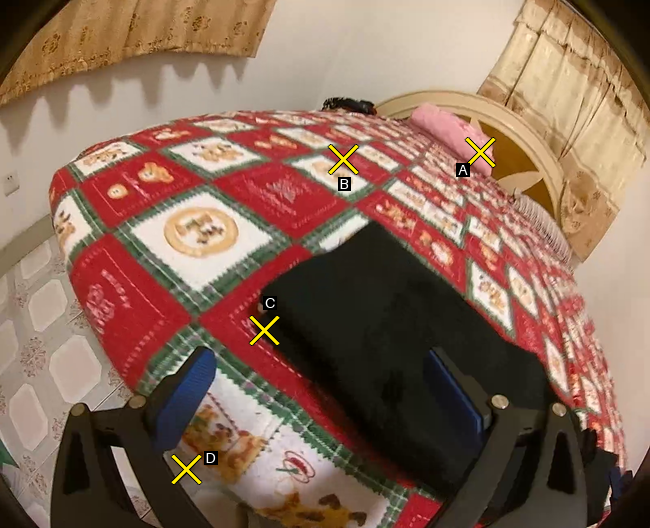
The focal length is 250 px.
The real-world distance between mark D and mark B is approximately 39 cm.
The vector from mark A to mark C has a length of 152 cm.
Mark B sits 35 cm from the camera.
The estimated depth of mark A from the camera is 106 cm.
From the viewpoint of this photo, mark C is 13 cm away.
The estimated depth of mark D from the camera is 7 cm.
